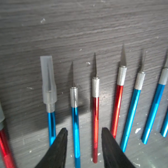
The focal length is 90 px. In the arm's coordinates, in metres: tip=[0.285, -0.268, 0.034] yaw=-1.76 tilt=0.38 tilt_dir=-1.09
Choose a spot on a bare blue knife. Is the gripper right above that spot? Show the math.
Bare blue knife: at (75, 123)
Spot straight below the gripper: (79, 126)
Error right in the image ≈ -0.005 m
Error up in the image ≈ 0.003 m
Image right, in the arm's axes = (cos(yaw), sin(yaw)) = (cos(-1.76), sin(-1.76)) = (-0.188, -0.982)
Image up, in the arm's axes = (-sin(yaw), cos(yaw)) = (0.982, -0.188)
Move = error right · image right + error up · image up = -0.005 · (-0.188, -0.982) + 0.003 · (0.982, -0.188) = (0.004, 0.004) m
Goal = tip + move = (0.285, -0.268) + (0.004, 0.004) = (0.289, -0.264) m
Distance to move = √(0.004² + 0.004²) = 0.006 m
Lined up (within 0.02 m)? 0.006 < 0.02, so yes
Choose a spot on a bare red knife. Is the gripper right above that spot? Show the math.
Bare red knife: at (95, 123)
Spot straight below the gripper: (79, 126)
Error right in the image ≈ 0.020 m
Error up in the image ≈ -0.002 m
Image right, in the arm's axes = (cos(yaw), sin(yaw)) = (cos(-1.76), sin(-1.76)) = (-0.188, -0.982)
Image up, in the arm's axes = (-sin(yaw), cos(yaw)) = (0.982, -0.188)
Move = error right · image right + error up · image up = 0.020 · (-0.188, -0.982) + (-0.002) · (0.982, -0.188) = (-0.006, -0.019) m
Goal = tip + move = (0.285, -0.268) + (-0.006, -0.019) = (0.279, -0.287) m
Distance to move = √((-0.006)² + (-0.019)²) = 0.01992 m
Lined up (within 0.02 m)? 0.01992 < 0.02, so yes
